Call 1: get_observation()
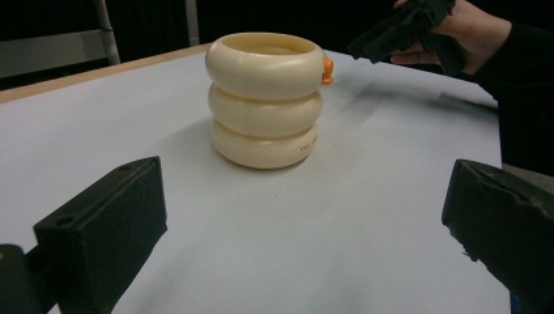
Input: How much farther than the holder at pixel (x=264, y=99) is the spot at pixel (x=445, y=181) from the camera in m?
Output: approx. 0.050 m
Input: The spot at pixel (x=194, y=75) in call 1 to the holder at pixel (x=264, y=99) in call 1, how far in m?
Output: approx. 0.276 m
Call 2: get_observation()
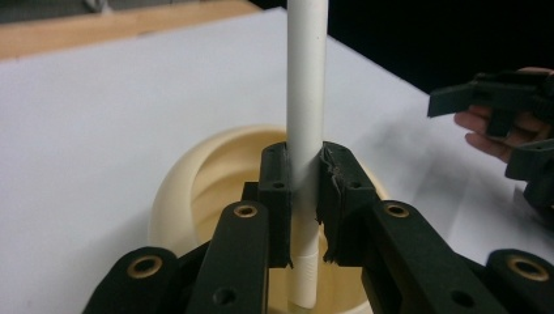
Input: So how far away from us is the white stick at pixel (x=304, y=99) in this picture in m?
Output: approx. 0.085 m
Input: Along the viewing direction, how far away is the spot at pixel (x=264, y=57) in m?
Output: approx. 0.383 m
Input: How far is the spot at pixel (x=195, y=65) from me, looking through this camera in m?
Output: approx. 0.327 m
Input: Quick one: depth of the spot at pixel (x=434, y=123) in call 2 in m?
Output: approx. 0.386 m
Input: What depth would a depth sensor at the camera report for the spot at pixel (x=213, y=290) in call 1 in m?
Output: approx. 0.163 m
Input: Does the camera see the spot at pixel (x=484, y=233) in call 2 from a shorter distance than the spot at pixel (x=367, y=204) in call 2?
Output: no
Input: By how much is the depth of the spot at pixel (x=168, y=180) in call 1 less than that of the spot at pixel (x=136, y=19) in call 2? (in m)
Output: 0.161 m
